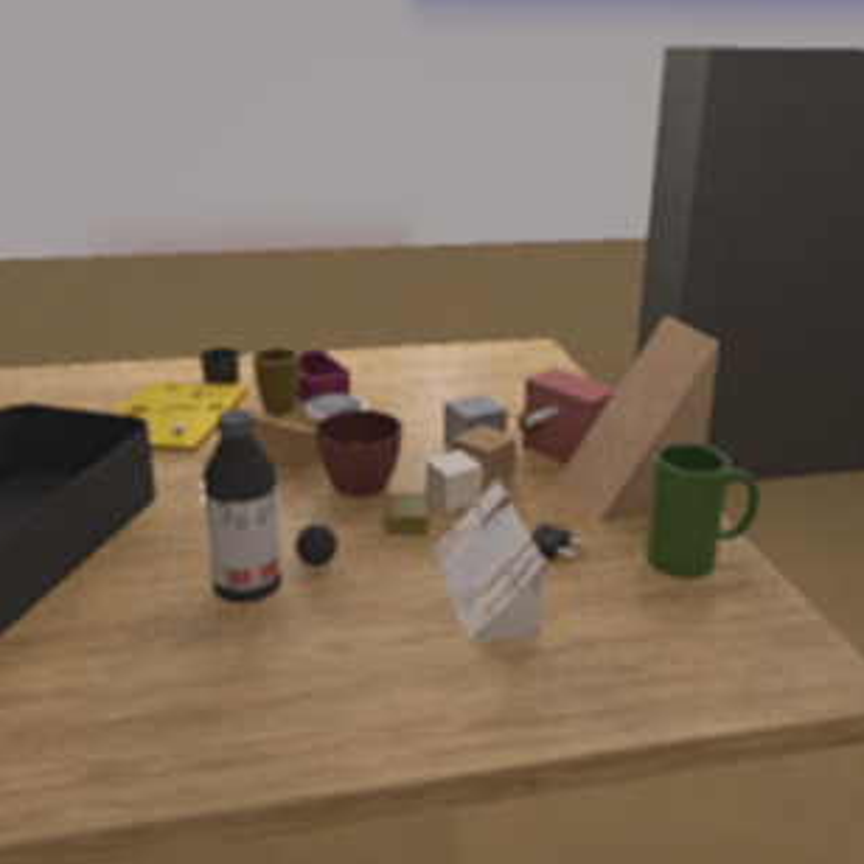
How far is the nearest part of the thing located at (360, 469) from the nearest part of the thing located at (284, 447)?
0.030 m.

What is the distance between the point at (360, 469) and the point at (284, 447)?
0.123 m.

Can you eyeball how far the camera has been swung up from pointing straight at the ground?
65°.

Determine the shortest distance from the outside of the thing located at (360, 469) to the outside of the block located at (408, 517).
0.027 m.

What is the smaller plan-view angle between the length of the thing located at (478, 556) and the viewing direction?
12°.

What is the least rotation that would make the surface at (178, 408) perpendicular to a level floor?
90°.

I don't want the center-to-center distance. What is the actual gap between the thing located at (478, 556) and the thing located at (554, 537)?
0.023 m.

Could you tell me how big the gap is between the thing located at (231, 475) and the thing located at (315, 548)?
0.016 m.

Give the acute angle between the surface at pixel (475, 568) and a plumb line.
41°.

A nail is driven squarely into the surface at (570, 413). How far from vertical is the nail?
90°.

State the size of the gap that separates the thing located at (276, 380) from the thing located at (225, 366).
0.078 m.

